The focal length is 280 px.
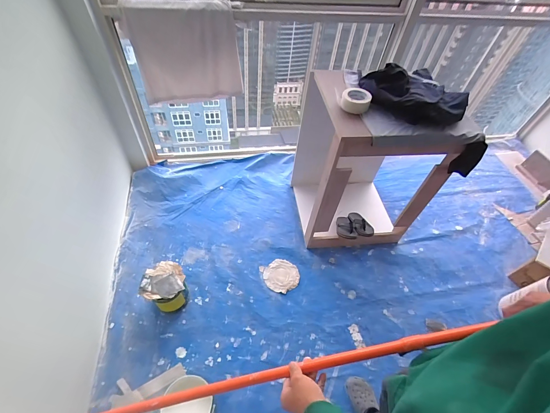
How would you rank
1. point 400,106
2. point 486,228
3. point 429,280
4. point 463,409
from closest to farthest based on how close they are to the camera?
point 463,409 → point 400,106 → point 429,280 → point 486,228

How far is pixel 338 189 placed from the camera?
123.5cm

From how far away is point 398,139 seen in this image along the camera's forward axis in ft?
3.365

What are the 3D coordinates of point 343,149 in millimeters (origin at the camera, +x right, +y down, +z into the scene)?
(256, -214, 1037)

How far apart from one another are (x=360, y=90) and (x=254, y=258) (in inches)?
38.20

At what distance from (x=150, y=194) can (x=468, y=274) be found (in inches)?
74.89

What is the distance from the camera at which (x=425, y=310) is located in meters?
1.405

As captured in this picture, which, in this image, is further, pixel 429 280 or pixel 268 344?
pixel 429 280

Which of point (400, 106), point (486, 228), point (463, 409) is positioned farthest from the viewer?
point (486, 228)

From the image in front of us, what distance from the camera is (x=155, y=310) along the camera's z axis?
4.286ft

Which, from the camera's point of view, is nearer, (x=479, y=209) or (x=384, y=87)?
(x=384, y=87)

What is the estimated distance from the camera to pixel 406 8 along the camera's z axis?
178.8cm

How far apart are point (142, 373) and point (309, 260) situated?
36.24 inches

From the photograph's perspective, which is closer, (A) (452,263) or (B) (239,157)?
(A) (452,263)

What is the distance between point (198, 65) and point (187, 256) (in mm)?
1016

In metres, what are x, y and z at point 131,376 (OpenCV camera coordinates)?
(-0.588, 0.697, 1.138)

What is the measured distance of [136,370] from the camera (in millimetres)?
1155

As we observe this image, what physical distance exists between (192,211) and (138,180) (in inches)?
15.91

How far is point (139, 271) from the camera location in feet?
4.650

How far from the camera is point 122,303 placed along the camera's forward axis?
51.99 inches

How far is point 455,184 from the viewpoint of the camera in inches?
79.47

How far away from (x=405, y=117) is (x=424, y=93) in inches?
4.97

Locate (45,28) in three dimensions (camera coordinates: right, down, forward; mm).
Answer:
(-923, -715, 1116)
